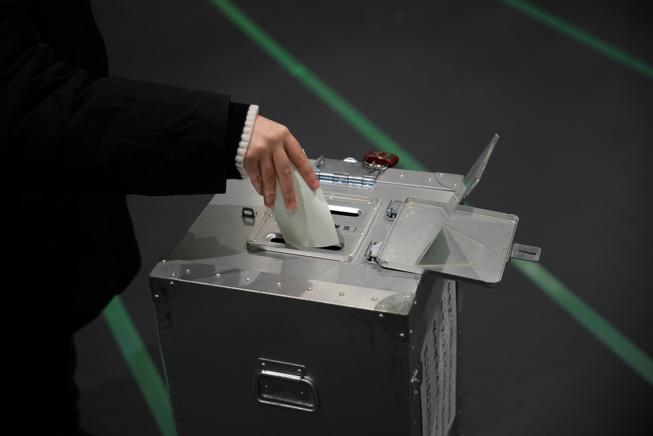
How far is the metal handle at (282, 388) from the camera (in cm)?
144.7
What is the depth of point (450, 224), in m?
1.357
